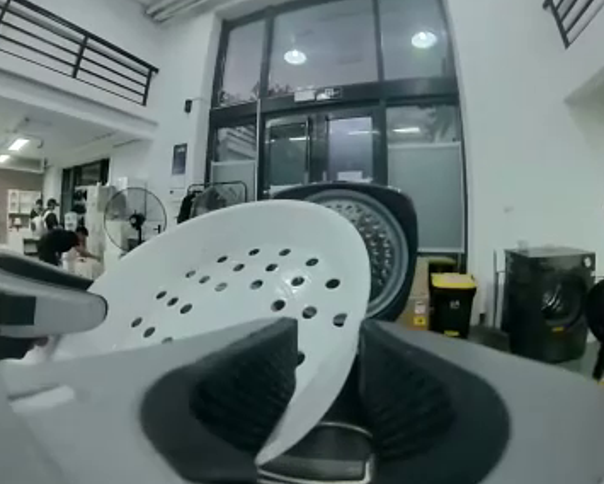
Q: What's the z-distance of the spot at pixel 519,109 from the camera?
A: 1846 millimeters.
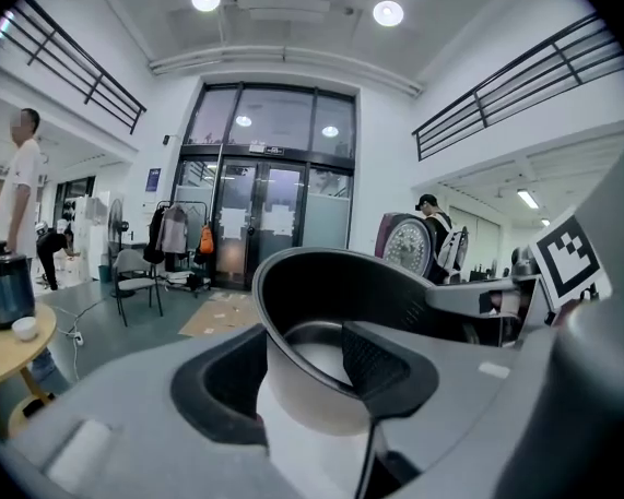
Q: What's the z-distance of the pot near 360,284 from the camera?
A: 204 millimeters.
